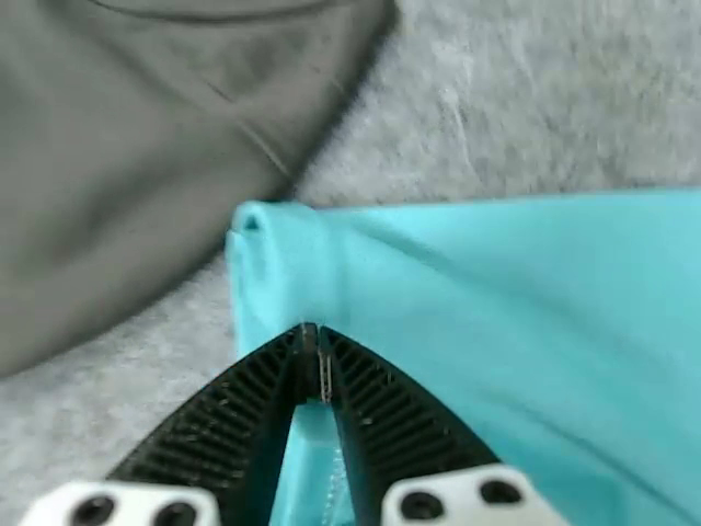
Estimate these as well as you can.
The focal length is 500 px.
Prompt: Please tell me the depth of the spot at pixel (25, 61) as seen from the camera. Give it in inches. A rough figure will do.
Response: 6 in

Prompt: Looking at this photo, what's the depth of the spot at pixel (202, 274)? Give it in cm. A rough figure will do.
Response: 15 cm

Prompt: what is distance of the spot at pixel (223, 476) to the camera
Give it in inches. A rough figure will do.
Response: 3 in

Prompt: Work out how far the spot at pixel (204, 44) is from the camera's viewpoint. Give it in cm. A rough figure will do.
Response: 15 cm

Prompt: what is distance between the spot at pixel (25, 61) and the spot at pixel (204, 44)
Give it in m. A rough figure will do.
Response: 0.06 m

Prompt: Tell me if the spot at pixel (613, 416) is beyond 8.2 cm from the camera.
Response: yes

